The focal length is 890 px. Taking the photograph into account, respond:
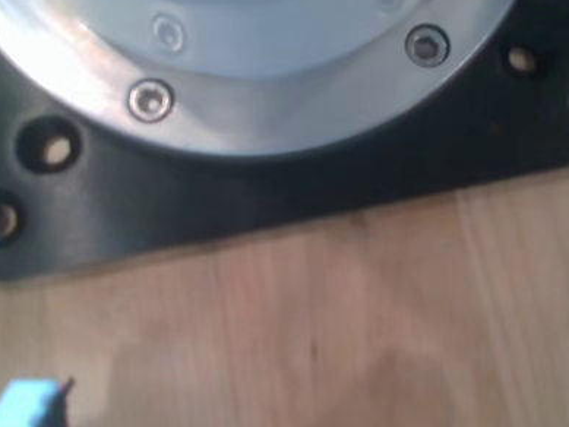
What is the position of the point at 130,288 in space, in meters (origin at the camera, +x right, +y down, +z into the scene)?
(-0.030, 0.015, 0.182)

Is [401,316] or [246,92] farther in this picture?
[401,316]

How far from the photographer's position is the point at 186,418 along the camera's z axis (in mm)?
179

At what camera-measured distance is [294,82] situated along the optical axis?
144 millimetres

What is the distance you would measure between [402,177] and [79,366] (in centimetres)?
7.3

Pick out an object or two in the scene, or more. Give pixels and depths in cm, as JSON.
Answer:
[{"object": "black base plate", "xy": [319, 183], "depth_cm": 16.8}]

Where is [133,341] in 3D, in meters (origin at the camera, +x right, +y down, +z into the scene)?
(-0.030, 0.025, 0.181)

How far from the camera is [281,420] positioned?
178 millimetres

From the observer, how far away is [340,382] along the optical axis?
178 mm

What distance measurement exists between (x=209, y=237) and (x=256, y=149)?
2.5 centimetres

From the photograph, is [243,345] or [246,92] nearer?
[246,92]

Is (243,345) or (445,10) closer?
(445,10)

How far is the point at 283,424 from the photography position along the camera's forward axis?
17.8cm

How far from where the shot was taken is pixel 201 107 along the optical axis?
161 millimetres

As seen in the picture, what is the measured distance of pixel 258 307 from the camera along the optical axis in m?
0.180

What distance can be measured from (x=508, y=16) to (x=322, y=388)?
0.081 metres

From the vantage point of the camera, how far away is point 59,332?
18.2cm

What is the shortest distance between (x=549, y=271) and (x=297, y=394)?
5.6 centimetres
